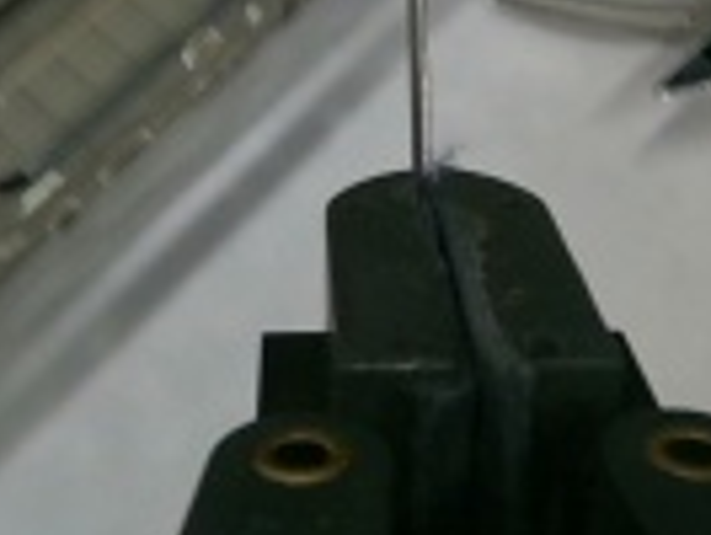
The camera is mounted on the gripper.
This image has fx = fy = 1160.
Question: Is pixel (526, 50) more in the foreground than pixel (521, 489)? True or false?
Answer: False

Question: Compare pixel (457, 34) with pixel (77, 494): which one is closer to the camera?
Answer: Pixel (77, 494) is the nearer one.

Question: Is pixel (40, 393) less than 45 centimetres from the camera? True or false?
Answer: True

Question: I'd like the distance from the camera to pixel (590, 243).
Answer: About 23.5 centimetres.

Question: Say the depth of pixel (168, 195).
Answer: Approximately 23.3 centimetres.

